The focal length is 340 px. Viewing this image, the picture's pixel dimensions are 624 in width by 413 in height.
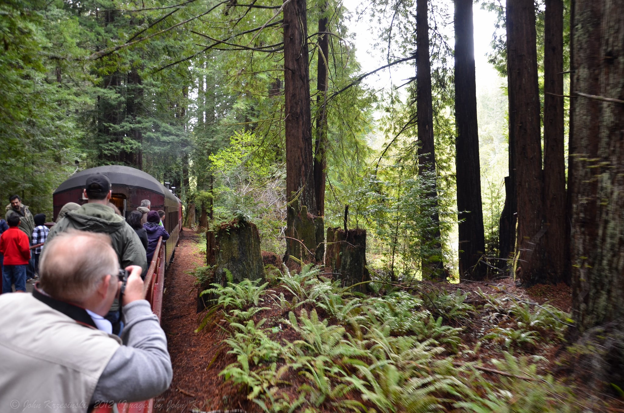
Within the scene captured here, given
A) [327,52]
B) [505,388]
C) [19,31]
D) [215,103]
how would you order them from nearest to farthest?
1. [505,388]
2. [19,31]
3. [327,52]
4. [215,103]

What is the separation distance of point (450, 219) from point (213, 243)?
23.2 feet

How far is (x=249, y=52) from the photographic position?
9961 millimetres

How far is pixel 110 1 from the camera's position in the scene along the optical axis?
1616cm

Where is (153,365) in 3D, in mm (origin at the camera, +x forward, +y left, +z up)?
(1438, 671, -672)

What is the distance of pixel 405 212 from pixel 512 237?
362 cm

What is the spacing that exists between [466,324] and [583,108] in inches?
138

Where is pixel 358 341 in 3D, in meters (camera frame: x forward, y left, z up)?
(4.03, -0.55, -1.61)

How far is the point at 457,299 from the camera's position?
6.07 m

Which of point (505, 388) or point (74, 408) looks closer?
point (74, 408)

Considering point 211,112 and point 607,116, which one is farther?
point 211,112

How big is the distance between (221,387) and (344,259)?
11.3 feet

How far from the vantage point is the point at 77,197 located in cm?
1023

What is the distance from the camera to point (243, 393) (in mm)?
3586

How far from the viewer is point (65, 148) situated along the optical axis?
16047 millimetres

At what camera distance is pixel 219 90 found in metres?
19.8

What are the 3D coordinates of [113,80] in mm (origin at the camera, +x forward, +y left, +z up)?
(20656, 12073, 7693)

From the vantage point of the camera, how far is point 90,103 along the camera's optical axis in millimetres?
19750

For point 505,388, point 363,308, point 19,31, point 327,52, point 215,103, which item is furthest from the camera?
point 215,103

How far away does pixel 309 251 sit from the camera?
25.0 feet

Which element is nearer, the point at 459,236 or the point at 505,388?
the point at 505,388

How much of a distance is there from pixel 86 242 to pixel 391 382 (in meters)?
2.83

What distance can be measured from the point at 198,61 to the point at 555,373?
31.1 ft
